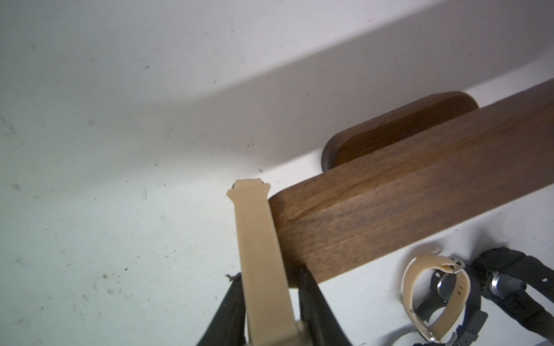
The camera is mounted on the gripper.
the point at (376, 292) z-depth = 20.2 centimeters
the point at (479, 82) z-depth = 16.4 centimeters
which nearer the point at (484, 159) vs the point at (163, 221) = The point at (484, 159)
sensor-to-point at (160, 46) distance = 13.7 centimeters
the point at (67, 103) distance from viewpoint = 13.8 centimeters
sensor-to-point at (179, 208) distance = 16.2 centimeters
